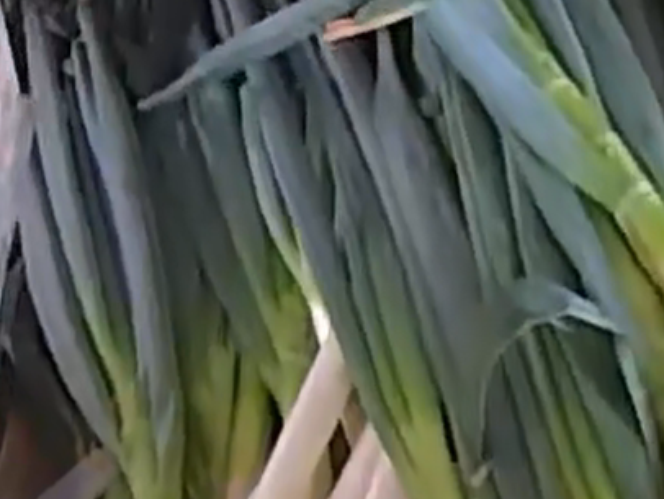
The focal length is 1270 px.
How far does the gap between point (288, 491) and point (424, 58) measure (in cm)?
27.4

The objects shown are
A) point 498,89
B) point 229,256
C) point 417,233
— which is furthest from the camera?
point 229,256

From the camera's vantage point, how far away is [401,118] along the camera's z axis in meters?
0.805

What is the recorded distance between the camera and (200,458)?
804 millimetres

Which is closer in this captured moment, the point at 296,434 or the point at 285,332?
the point at 296,434

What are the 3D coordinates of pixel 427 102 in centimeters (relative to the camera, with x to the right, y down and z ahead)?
(5.8, -9.0, 77.8)

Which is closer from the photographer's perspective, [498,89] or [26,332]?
[498,89]

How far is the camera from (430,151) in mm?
782

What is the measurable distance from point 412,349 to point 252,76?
263 mm

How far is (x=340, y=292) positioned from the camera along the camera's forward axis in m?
0.779

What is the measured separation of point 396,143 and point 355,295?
10.4cm

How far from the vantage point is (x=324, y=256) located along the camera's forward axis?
804 millimetres

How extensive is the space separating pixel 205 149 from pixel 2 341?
0.197 meters

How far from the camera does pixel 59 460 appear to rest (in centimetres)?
78.7

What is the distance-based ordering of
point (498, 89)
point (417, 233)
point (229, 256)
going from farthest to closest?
1. point (229, 256)
2. point (417, 233)
3. point (498, 89)

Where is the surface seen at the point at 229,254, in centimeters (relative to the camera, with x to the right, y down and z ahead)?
(-6.9, 0.3, 85.8)

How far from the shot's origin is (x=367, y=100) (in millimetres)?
828

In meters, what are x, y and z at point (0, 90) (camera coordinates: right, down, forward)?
(-0.185, -0.088, 0.700)

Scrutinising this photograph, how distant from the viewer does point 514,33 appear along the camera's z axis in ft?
2.229

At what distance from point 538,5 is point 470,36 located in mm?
45

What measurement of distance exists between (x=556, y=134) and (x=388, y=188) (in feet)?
0.512

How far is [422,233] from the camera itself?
2.482 feet

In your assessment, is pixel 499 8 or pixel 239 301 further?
pixel 239 301
